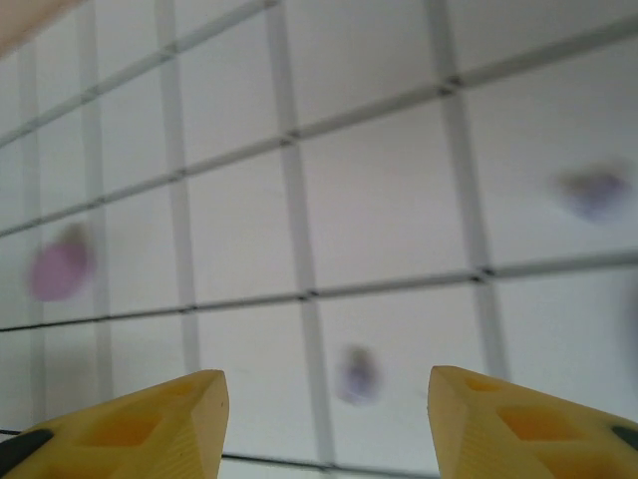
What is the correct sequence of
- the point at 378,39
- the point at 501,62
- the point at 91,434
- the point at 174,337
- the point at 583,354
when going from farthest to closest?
the point at 174,337 → the point at 378,39 → the point at 501,62 → the point at 583,354 → the point at 91,434

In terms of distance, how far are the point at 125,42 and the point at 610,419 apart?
1.303 ft

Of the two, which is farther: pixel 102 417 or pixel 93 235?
pixel 93 235

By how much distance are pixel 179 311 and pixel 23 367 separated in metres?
0.221

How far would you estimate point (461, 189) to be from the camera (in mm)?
201

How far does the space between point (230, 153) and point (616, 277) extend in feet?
0.756

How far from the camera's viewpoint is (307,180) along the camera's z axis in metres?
0.243

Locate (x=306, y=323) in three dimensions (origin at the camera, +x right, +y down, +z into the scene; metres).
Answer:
(-0.007, 0.048, 0.239)

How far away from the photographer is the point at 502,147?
0.193 m

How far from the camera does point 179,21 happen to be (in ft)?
0.994

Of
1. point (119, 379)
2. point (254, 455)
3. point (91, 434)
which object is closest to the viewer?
point (91, 434)

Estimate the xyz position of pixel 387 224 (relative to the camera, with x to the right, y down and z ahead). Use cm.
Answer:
(3.8, -1.1, 21.9)

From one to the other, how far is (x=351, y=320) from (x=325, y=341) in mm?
21

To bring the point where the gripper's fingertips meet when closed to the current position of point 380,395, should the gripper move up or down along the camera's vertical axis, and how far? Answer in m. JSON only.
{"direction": "down", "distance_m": 0.049}

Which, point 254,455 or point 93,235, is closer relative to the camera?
point 254,455

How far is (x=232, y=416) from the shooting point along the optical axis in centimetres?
26.1

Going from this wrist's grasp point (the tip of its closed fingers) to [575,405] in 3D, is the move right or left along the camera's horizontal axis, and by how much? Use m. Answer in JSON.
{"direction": "right", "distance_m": 0.044}

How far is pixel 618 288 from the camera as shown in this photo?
6.65 inches

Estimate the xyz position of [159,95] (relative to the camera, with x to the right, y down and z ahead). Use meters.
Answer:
(-0.126, -0.117, 0.310)

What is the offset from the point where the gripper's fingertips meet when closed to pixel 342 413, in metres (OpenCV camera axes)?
(0.012, 0.063, 0.132)

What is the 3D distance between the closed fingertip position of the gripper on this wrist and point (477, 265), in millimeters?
131

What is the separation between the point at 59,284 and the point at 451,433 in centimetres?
35.9

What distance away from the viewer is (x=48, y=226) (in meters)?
0.373

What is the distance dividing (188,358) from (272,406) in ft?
0.248

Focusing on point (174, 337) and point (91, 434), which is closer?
point (91, 434)

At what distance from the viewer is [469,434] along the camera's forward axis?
6.9 cm

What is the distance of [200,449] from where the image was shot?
7.5 cm
